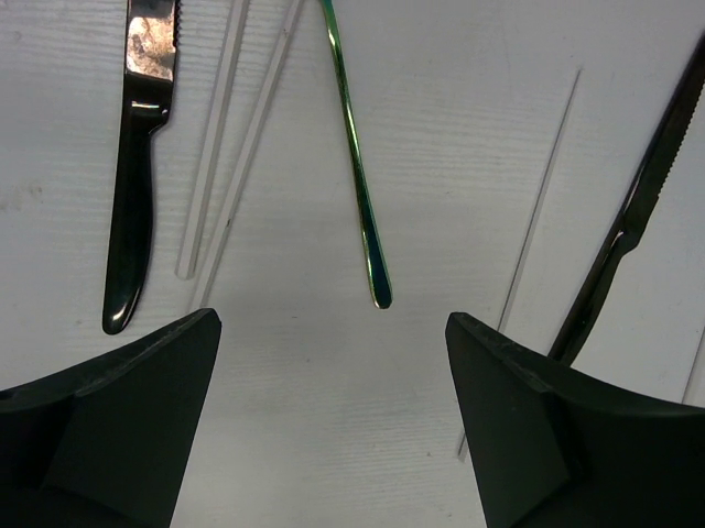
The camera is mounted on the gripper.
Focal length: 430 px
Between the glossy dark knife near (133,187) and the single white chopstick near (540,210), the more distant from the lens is the single white chopstick.
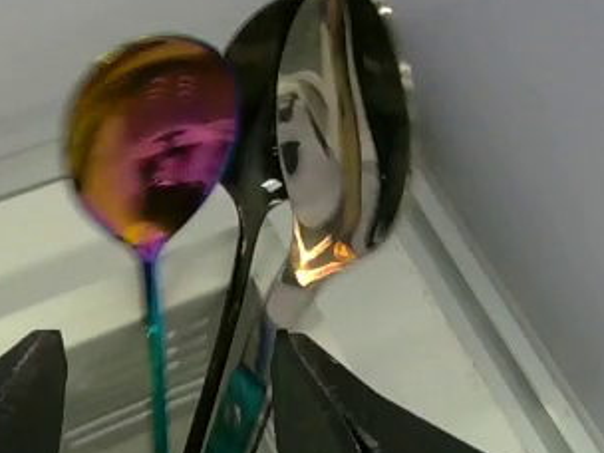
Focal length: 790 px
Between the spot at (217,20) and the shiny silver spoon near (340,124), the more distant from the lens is the spot at (217,20).
